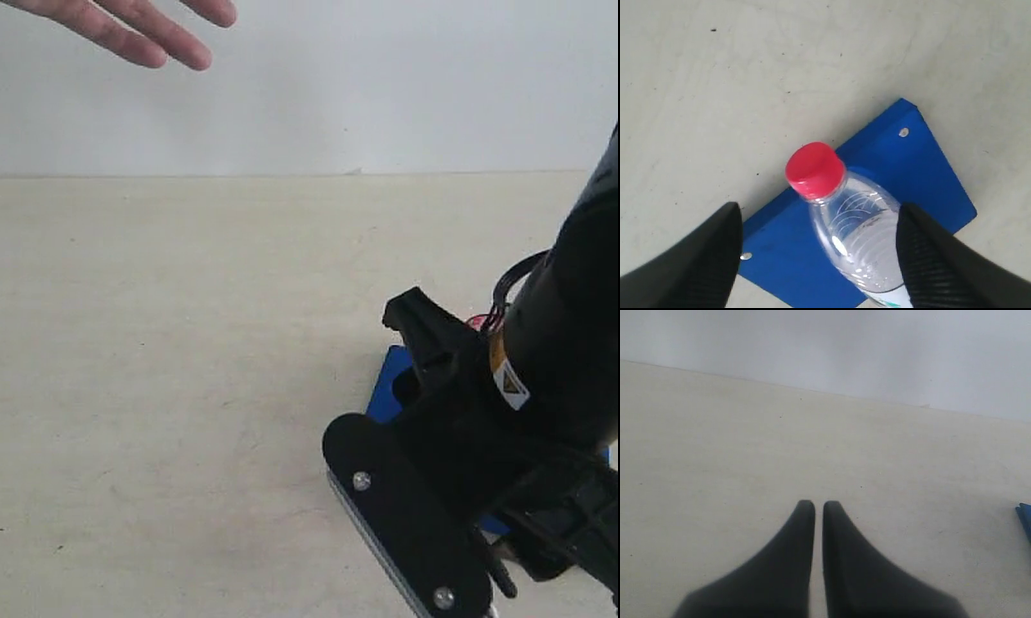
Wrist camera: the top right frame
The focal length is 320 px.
fingertip-to-red cap @ 814,168 distance (meters)	0.059
fingertips → the blue binder @ 909,174 (meters)	0.155
